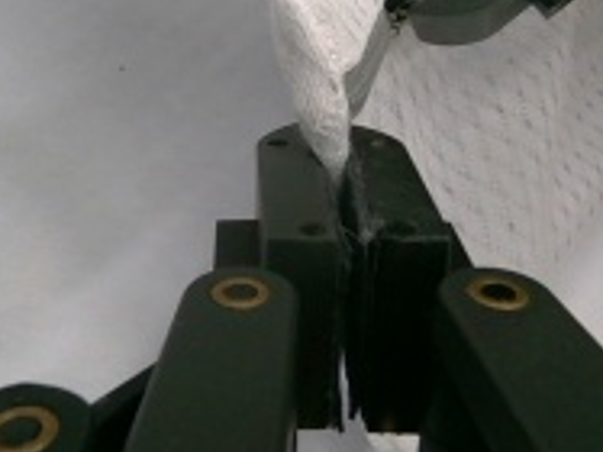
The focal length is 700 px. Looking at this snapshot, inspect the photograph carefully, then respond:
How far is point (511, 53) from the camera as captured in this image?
18.3cm

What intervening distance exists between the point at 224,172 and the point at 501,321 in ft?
0.277

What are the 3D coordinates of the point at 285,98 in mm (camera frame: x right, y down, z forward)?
(-4, -29, 156)

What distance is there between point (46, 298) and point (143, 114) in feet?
0.135

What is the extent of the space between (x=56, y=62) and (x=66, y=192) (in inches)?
1.03

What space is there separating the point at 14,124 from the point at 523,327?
0.322 feet

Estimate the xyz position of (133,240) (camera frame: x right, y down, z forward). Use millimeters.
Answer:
(-32, 3, 133)

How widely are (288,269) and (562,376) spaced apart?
0.031 metres

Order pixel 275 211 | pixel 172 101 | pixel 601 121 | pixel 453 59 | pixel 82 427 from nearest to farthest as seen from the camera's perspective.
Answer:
pixel 82 427 < pixel 275 211 < pixel 172 101 < pixel 453 59 < pixel 601 121

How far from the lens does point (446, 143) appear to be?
168 mm

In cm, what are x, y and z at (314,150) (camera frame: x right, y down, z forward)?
(0.2, -1.1, 10.0)

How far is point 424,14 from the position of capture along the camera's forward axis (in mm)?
110

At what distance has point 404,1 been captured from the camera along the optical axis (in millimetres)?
117

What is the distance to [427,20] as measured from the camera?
4.39 inches

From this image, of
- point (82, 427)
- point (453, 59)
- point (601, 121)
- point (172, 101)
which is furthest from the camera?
point (601, 121)

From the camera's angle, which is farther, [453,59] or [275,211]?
[453,59]

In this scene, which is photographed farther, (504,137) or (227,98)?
(504,137)

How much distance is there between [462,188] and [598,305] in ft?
0.168

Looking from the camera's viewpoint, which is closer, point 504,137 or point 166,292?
point 166,292

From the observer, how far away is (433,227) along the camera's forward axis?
0.265 feet

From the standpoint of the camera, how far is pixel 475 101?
0.573ft

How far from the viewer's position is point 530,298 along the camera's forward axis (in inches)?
2.96

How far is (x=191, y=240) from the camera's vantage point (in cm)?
13.8
